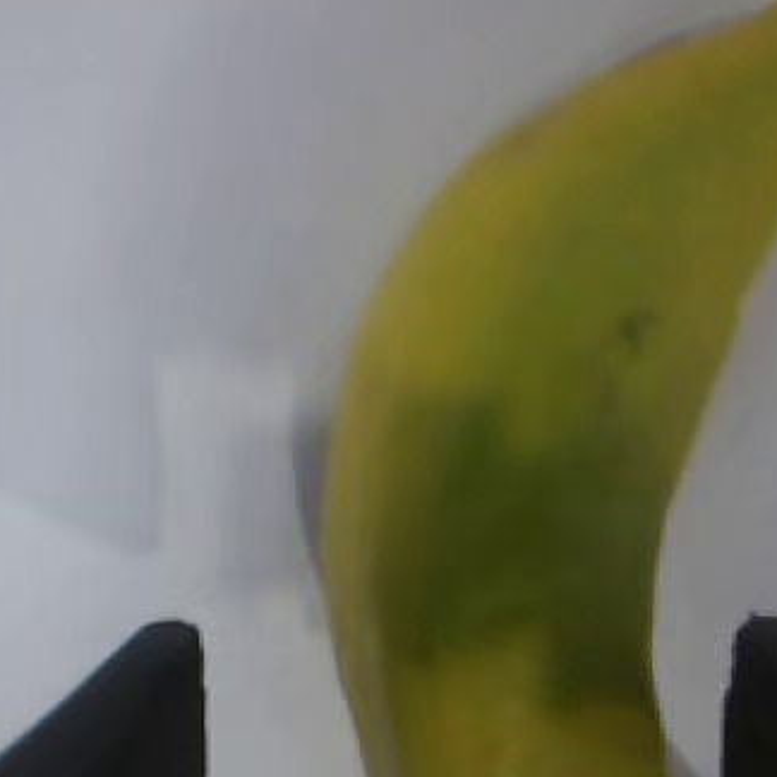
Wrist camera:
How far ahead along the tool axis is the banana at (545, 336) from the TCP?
~0.3 in
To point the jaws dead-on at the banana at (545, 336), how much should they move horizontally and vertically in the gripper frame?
right: 0.3 in, up: 1.5 in
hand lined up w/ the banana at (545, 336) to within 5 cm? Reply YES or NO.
YES
